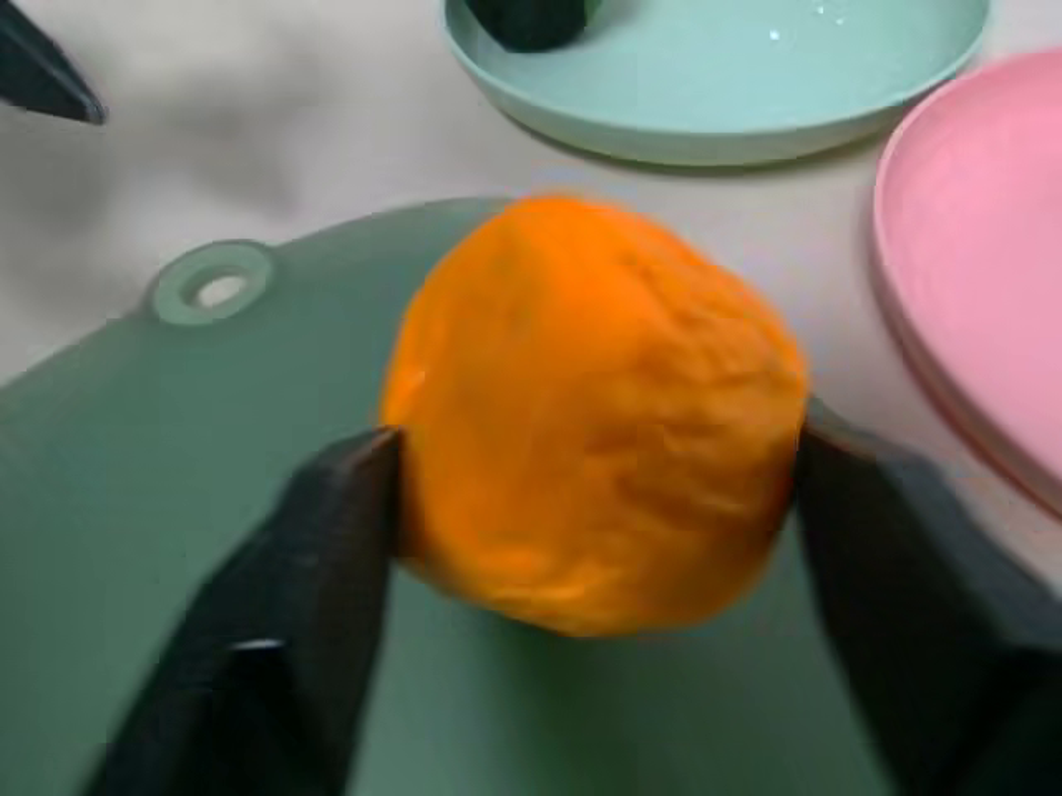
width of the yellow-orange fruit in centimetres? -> 6.1
